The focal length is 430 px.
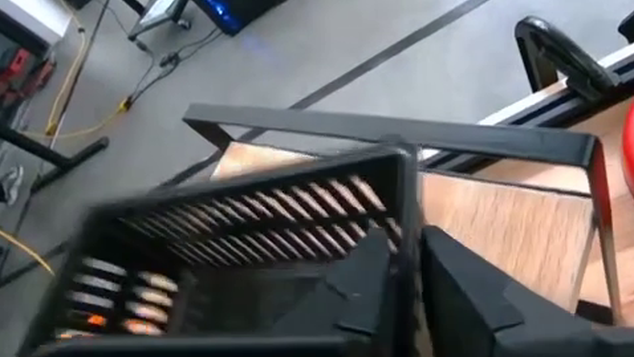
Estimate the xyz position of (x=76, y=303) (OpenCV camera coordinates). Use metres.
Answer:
(-0.090, 0.047, 0.174)

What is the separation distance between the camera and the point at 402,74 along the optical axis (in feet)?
5.632

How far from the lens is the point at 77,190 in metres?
3.066

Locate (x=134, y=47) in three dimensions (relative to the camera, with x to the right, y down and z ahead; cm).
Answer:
(-156.3, -114.1, 388.9)

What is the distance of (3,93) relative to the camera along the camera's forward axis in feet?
16.229

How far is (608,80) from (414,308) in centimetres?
25.7

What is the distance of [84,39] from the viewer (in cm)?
497.8

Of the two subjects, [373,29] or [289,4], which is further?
[289,4]

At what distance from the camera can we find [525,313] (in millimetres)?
60

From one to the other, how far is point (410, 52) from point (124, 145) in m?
2.094

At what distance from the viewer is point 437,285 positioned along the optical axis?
0.283 feet

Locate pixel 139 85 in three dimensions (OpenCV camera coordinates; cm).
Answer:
(-130.9, -69.8, 336.2)

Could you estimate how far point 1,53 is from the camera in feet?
16.751

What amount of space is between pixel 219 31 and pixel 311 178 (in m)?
3.160

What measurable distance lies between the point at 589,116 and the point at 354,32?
76.11 inches

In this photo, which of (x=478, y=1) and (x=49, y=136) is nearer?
(x=478, y=1)

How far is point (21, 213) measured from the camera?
3.367 metres

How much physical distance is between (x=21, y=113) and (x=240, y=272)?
5.498m

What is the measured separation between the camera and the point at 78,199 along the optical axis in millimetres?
2984

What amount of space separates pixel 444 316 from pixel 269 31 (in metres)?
2.708

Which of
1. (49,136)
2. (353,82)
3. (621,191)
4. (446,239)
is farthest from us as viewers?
(49,136)

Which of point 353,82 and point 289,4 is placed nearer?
point 353,82

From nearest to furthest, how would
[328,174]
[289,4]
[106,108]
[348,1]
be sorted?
[328,174]
[348,1]
[289,4]
[106,108]
